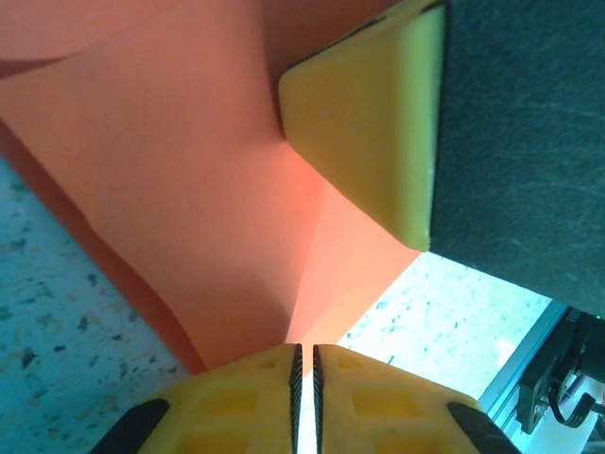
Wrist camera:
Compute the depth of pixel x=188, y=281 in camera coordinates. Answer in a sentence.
The range from the camera to pixel x=188, y=281 is 7.5 cm.
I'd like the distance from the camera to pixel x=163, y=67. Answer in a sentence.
The estimated depth of pixel x=163, y=67 from the camera is 6.2 cm.
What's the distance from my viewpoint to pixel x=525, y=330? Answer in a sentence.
Relative to the camera, pixel x=525, y=330 sits at a depth of 24.4 cm.
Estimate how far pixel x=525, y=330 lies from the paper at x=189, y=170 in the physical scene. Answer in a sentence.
Going straight from the paper at x=189, y=170 to pixel x=525, y=330 covers 25.7 cm.
